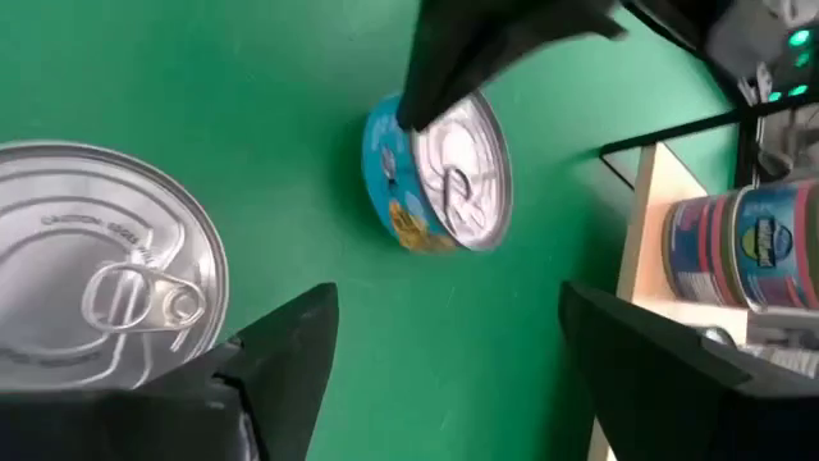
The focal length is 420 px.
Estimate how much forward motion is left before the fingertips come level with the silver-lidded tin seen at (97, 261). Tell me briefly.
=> 2.2 cm or so.
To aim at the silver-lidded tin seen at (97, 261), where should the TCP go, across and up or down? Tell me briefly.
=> That's 10.8 cm left and 0.1 cm up.
